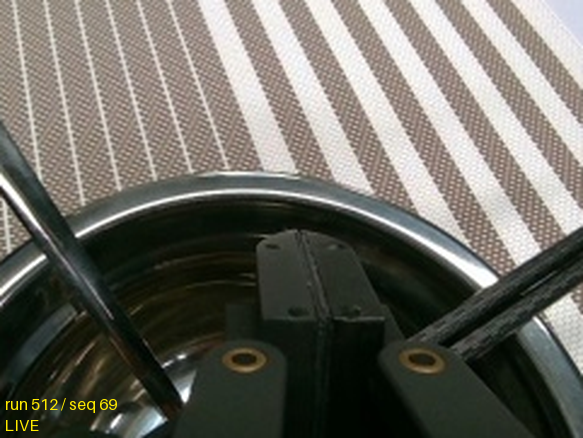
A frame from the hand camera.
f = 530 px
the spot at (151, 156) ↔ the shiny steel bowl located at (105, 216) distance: 7.7 cm
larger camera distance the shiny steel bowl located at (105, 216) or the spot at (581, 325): the spot at (581, 325)
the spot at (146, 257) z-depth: 12.1 cm
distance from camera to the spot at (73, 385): 10.5 cm
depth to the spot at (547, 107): 21.5 cm
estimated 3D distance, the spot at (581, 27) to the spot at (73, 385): 24.9 cm
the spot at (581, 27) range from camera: 24.2 cm
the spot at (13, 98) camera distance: 19.5 cm
